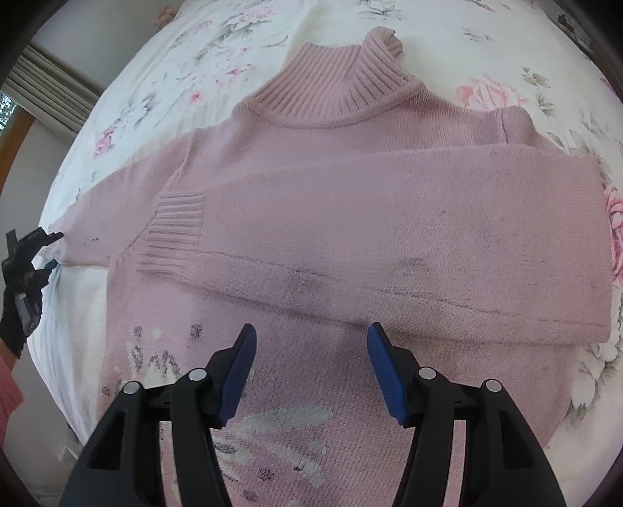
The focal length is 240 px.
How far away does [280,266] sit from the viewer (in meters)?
0.16

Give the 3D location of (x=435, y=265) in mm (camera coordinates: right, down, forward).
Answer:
(73, 1, 126)

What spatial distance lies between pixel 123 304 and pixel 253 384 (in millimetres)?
175

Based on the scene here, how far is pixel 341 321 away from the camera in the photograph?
0.446 ft

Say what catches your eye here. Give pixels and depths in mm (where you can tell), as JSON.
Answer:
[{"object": "pink turtleneck sweater", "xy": [350, 218], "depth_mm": 151}, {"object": "floral bedspread", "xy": [202, 51]}]

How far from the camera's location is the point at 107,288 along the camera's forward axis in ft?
0.67

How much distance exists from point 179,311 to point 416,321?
6.93 inches

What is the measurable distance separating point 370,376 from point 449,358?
0.05 metres

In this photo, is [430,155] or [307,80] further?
[307,80]

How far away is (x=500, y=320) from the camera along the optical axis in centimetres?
10.2

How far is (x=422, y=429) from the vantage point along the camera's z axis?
0.05 metres

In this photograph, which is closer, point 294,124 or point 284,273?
point 284,273

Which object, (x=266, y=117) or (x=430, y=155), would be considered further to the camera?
(x=266, y=117)

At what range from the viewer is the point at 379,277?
136 mm

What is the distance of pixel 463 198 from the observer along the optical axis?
12.7 centimetres

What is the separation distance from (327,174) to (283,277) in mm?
80

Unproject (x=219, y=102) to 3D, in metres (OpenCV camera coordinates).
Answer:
(-0.113, -0.198, 0.227)

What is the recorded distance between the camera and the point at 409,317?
12.4 centimetres
